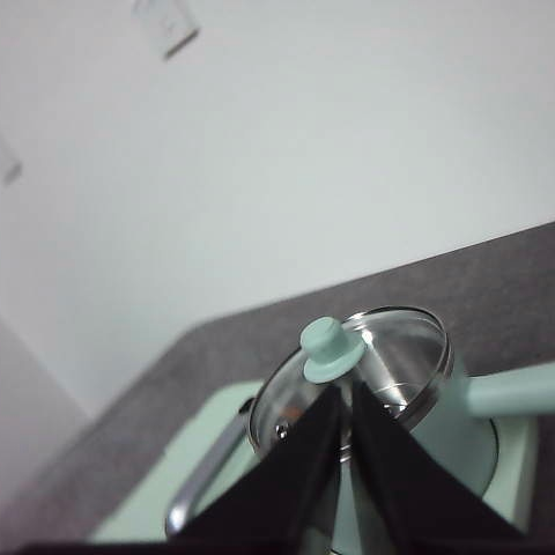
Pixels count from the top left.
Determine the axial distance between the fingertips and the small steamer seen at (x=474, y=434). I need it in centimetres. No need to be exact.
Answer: ~17 cm.
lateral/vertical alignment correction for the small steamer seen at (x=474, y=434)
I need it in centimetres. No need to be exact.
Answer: Right: 8 cm; down: 14 cm.
